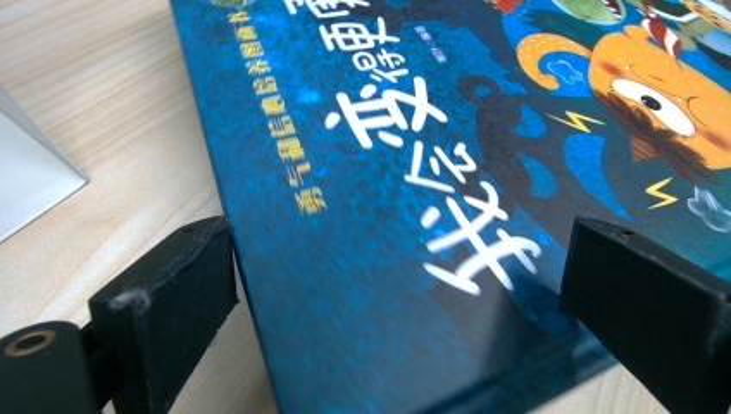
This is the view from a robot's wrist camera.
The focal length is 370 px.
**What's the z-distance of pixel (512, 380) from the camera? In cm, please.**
8.3

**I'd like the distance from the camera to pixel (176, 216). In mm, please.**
140

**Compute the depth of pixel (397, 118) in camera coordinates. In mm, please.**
122

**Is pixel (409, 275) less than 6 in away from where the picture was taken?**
yes

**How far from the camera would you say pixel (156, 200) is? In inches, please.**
5.6

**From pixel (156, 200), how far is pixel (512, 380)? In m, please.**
0.133

